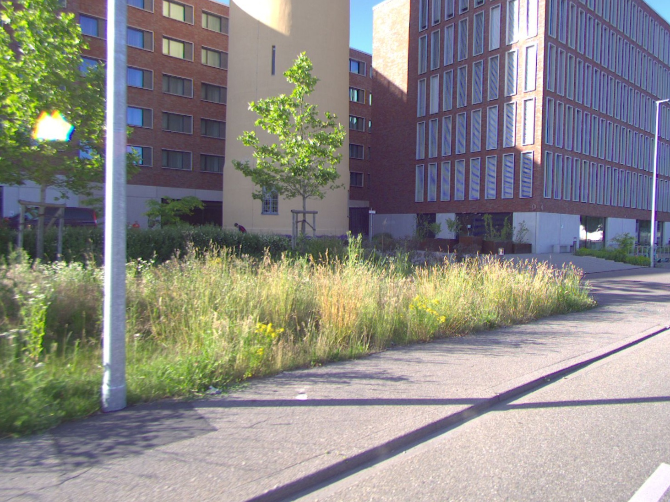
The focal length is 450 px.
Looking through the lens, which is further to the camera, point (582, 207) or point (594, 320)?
point (582, 207)

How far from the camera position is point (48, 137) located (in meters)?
9.28

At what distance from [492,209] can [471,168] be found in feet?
11.1

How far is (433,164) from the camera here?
35909 mm

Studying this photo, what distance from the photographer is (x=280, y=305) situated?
6604 millimetres

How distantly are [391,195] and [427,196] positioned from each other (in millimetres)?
4247

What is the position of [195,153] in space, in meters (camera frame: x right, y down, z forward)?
(-12.07, -8.08, 39.53)

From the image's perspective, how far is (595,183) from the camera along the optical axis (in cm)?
3345

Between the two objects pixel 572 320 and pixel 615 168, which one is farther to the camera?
pixel 615 168

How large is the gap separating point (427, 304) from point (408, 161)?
32.7 meters

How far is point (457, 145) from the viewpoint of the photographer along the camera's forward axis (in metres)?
33.7

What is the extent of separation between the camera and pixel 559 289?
9.41m

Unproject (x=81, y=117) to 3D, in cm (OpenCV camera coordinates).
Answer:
(-622, -315, 1129)

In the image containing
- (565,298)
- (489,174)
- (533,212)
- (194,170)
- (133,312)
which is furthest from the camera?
(194,170)

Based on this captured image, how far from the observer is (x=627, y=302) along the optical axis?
34.5 ft

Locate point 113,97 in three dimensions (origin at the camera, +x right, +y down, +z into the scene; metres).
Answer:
(-1.79, -1.20, 3.71)

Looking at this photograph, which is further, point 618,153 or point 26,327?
point 618,153

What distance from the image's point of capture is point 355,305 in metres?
7.01

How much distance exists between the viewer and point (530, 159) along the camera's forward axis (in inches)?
1157

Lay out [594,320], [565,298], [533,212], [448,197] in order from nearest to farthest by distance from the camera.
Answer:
[594,320]
[565,298]
[533,212]
[448,197]

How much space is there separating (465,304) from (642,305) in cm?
585

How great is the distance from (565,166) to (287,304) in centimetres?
2977

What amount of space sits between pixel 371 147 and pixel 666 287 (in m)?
30.4
